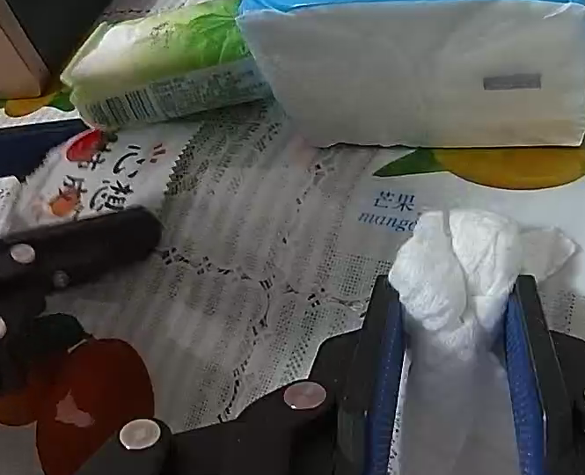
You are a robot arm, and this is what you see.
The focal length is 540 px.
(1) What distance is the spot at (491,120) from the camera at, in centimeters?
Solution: ~13.7 centimetres.
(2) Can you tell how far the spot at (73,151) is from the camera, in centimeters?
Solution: ~20.1 centimetres.
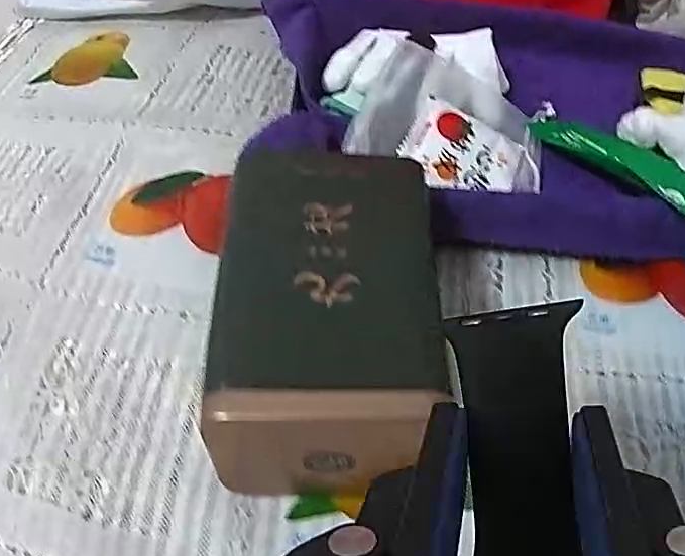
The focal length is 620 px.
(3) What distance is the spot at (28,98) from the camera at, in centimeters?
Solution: ~37.1 centimetres.
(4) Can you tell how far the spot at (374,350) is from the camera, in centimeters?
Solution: ~19.0 centimetres.
